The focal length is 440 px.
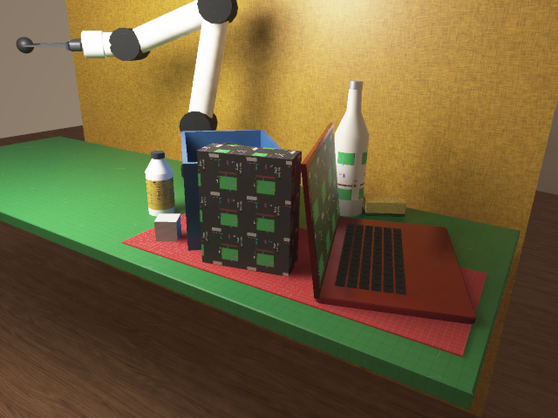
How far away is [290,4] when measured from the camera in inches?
48.15

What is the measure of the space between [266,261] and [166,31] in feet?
2.499

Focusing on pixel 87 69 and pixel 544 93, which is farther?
pixel 87 69

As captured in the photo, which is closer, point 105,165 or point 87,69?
point 105,165

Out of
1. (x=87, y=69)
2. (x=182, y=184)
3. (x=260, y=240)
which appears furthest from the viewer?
(x=87, y=69)

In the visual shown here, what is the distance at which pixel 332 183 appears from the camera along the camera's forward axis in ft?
2.859

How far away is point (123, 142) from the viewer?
1.772m

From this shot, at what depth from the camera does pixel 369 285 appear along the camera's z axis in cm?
70.6

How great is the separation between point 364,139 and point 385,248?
26.4 centimetres

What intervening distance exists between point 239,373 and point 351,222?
0.756 metres

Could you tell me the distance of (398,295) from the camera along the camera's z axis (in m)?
0.680

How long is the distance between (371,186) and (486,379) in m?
0.629

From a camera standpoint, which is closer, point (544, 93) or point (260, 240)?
point (260, 240)

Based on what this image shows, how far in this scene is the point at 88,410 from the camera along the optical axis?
4.202ft

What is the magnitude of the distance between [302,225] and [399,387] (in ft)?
2.460

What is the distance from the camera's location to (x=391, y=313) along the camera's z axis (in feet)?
2.145

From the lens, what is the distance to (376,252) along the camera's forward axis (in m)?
0.818

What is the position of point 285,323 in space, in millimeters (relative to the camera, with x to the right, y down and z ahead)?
(9, 166, 639)

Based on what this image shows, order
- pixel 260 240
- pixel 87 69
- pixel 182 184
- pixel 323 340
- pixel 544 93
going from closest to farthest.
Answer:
pixel 323 340 → pixel 260 240 → pixel 544 93 → pixel 182 184 → pixel 87 69

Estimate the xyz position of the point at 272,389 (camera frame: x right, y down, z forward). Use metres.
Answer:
(-0.020, 0.562, 1.371)

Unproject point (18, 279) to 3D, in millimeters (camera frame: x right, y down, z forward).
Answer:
(-1154, 315, 1957)

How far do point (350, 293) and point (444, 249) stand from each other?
25.8 centimetres

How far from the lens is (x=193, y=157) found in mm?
1069
